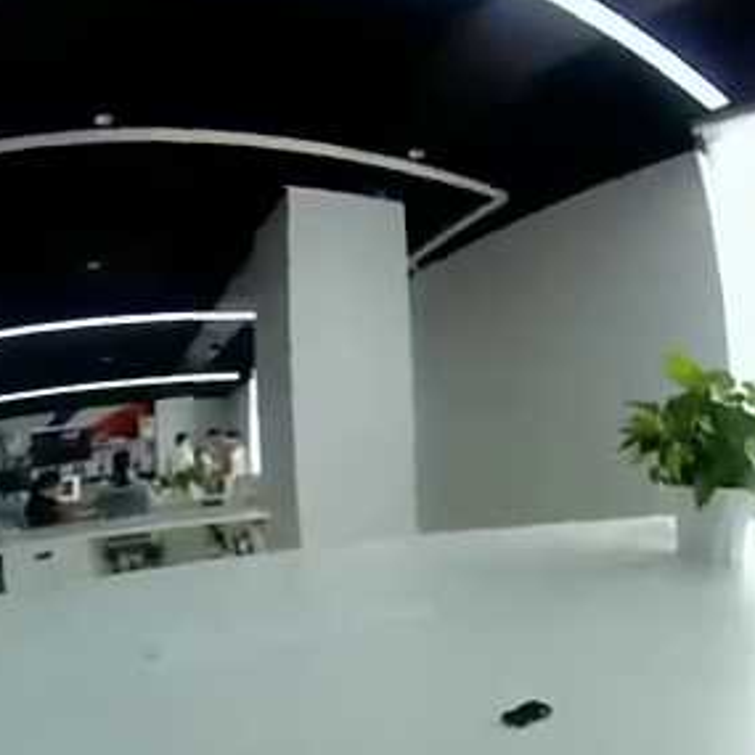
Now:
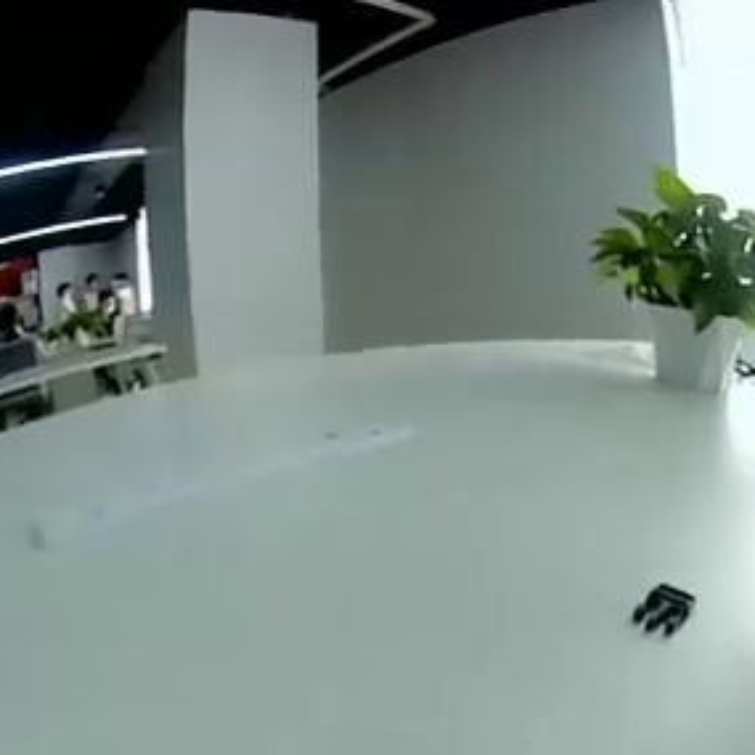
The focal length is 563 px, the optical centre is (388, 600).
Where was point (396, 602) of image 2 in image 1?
[367, 709]
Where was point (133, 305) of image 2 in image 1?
[244, 466]
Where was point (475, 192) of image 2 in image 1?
[552, 369]
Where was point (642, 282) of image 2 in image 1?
[661, 465]
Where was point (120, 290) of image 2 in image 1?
[232, 448]
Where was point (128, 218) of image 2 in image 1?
[241, 377]
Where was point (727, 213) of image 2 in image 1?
[732, 388]
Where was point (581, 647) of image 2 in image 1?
[463, 736]
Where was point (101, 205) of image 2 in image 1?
[216, 362]
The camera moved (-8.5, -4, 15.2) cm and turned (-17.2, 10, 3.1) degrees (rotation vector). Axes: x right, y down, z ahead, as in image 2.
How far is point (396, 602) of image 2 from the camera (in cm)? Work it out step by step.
In image 1: (367, 709)
Lens distortion: small
With the camera's turn undone = (367, 709) rotated by (17.2, -10, -3.1) degrees = (269, 542)
Parallax in x = 269 - 396 = -127 px
Pixels from centre = 269 - 388 = -119 px
Depth = (focal length * move right - pixels from centre * move ahead) / parallax = (563 * (-8.5) - (-119) * 15.2) / (-127) = (-4785.5 - (-1808.8)) / (-127) = -2976.7 / (-127) = 23.4 cm
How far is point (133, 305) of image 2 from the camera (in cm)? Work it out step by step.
In image 1: (244, 466)
Lens distortion: too large to triangulate
Depth by eye ≈ 407.6 cm
